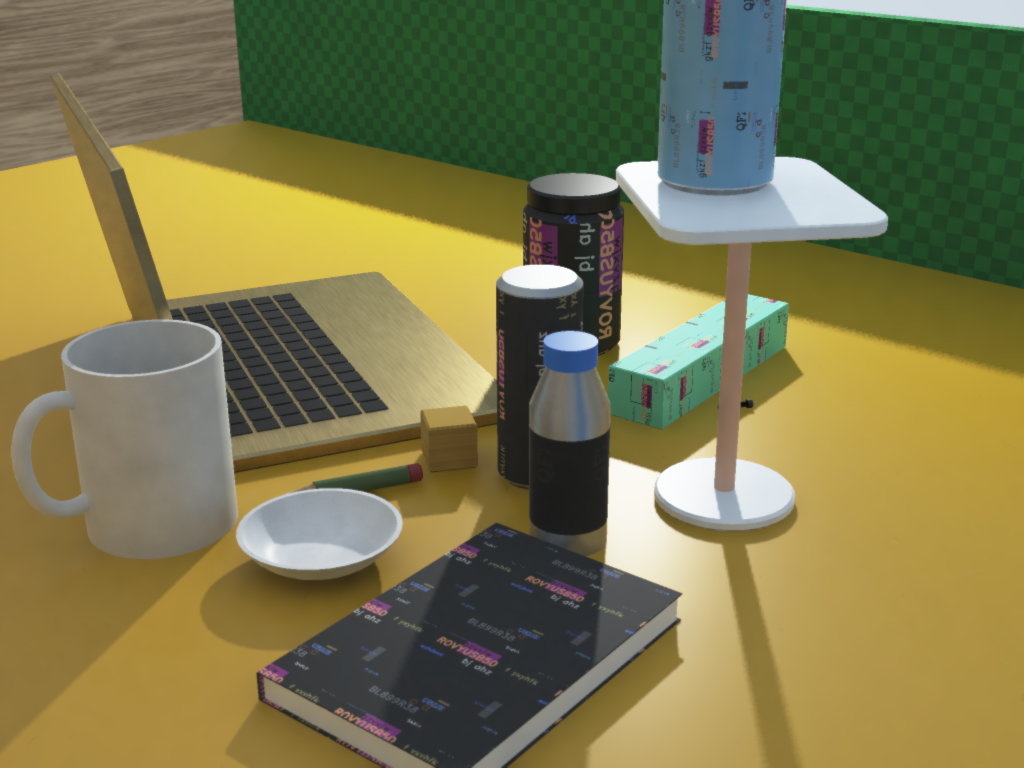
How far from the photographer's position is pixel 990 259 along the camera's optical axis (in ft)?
3.94

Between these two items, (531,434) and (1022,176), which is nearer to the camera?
(531,434)

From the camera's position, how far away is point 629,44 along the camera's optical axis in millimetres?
1390

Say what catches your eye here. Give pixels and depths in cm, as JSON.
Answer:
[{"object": "laptop", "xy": [293, 339], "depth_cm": 104.7}, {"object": "marker", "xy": [371, 479], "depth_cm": 83.5}]

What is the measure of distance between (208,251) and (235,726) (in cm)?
75.3

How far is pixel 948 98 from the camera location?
118.1cm

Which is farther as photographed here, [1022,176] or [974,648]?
[1022,176]

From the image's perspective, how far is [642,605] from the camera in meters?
0.69

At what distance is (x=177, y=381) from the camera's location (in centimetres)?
73.2

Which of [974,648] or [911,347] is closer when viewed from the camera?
[974,648]

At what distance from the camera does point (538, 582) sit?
70.9 centimetres

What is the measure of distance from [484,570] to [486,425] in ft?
0.72

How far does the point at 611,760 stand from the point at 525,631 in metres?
0.09

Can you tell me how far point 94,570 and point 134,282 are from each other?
236 mm

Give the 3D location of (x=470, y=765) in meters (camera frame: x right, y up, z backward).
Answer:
(-0.018, -0.164, -0.573)

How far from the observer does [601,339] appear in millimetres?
1035

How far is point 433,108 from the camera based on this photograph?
1.61 metres

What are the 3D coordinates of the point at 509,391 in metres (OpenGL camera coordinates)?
(-0.002, -0.005, -0.817)
